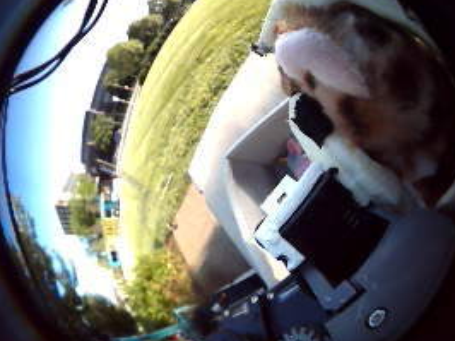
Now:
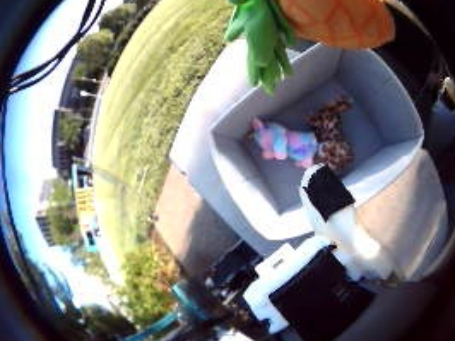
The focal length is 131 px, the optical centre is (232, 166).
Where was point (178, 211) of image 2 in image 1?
[197, 224]
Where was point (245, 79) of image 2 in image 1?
[273, 90]
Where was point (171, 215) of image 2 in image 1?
[190, 226]
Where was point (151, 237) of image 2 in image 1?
[168, 244]
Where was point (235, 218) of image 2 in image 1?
[252, 254]
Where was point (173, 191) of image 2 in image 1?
[194, 203]
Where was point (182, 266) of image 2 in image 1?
[194, 279]
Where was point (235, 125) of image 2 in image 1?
[260, 149]
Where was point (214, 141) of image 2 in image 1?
[229, 171]
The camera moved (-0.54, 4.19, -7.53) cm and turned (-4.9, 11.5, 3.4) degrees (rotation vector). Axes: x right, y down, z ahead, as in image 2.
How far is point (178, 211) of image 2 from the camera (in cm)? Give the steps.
Same point in image 1: (197, 224)
Lens distortion: small
Without the rotation = (197, 224) rotated by (4.9, -11.5, -3.4) degrees = (172, 218)
Disparity in y = 218 - 211 = 7 px, too small to triangulate
Depth by eye ~ 141.4 cm
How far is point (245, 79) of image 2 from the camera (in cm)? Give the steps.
Same point in image 1: (273, 90)
Lens distortion: too large to triangulate
Depth by eye ~ 37.8 cm
